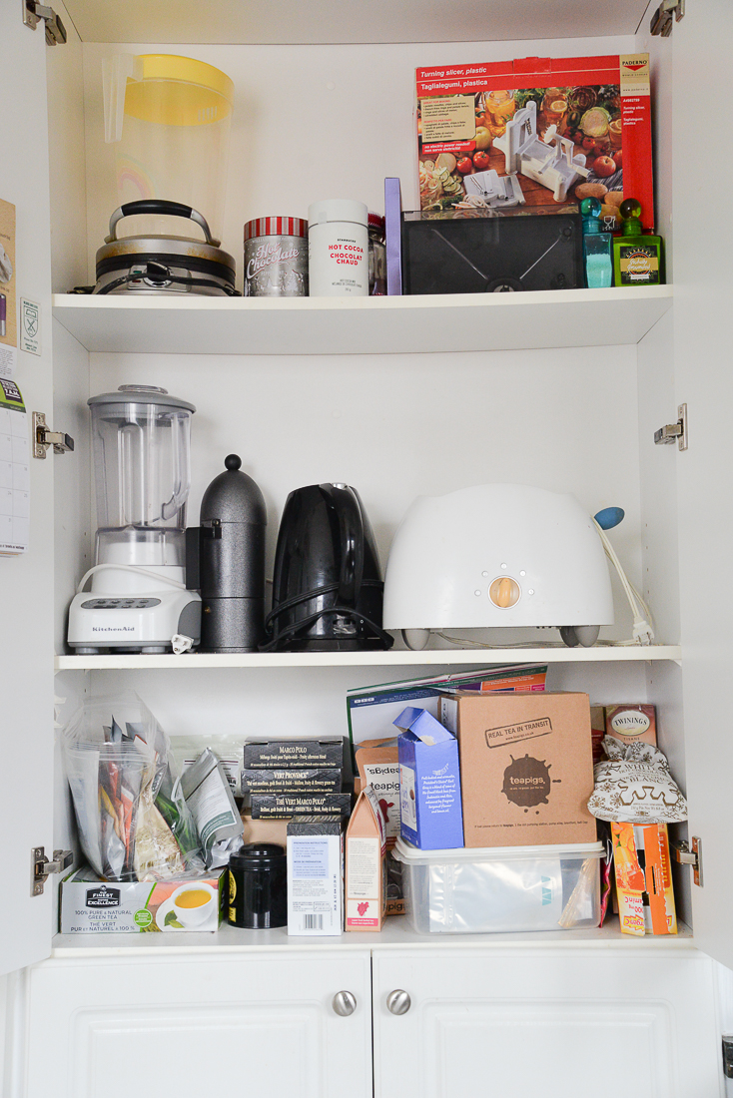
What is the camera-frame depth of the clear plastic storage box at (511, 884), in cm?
109.9
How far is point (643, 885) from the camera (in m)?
1.092
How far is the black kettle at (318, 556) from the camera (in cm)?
118.3
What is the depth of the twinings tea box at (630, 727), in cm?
126.0
